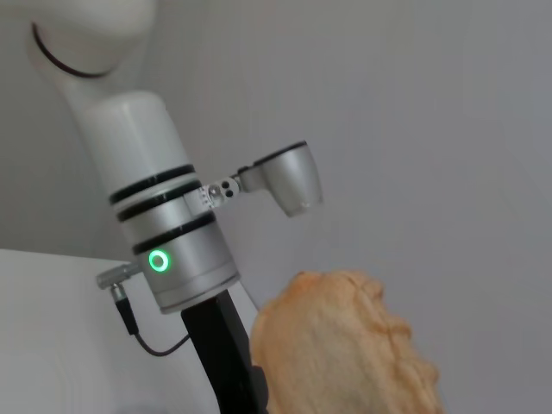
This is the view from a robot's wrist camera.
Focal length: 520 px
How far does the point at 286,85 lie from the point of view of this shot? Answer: Maybe 672 millimeters.
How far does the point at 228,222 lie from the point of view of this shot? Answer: Maybe 789 millimeters.
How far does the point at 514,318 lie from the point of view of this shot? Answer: Maybe 456 millimeters.
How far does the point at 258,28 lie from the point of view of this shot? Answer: Maybe 706 millimeters.
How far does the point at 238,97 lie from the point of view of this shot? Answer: Maybe 747 millimeters.
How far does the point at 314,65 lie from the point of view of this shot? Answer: Maybe 634 millimeters.
